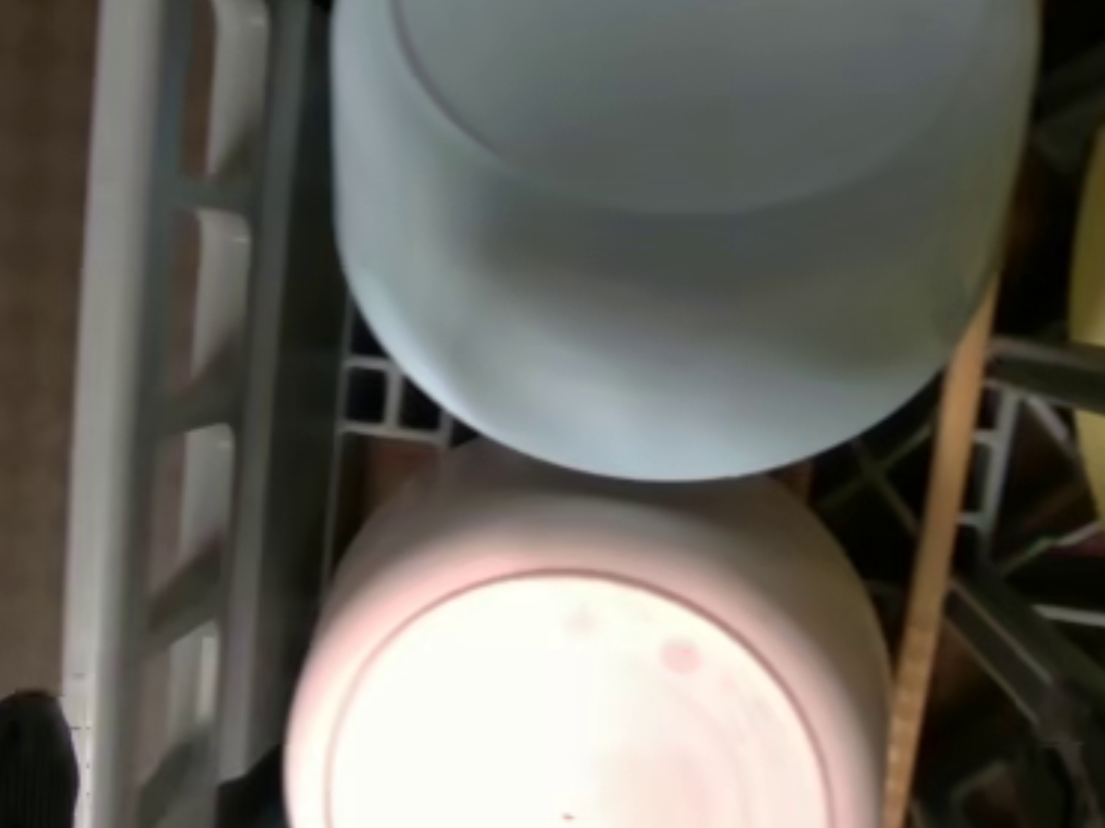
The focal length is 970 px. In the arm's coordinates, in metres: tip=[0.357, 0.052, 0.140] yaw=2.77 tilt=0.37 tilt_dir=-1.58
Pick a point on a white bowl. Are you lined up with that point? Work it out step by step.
White bowl: pixel (588, 722)
Spot straight below the gripper: (580, 617)
Offset right in the picture ≈ 0.002 m
Offset up in the picture ≈ -0.018 m
Picture right, in the arm's axes = (cos(yaw), sin(yaw)) = (cos(2.77), sin(2.77)) = (-0.932, 0.363)
Picture up, in the arm's axes = (-sin(yaw), cos(yaw)) = (-0.363, -0.932)
Move = offset right × picture right + offset up × picture up = 0.002 × (-0.932, 0.363) + (-0.018) × (-0.363, -0.932) = (0.005, 0.018) m
Goal = tip + move = (0.357, 0.052) + (0.005, 0.018) = (0.362, 0.070) m
Distance to move = √(0.005² + 0.018²) = 0.019 m
Lined up (within 0.02 m)? 0.019 < 0.02, so yes
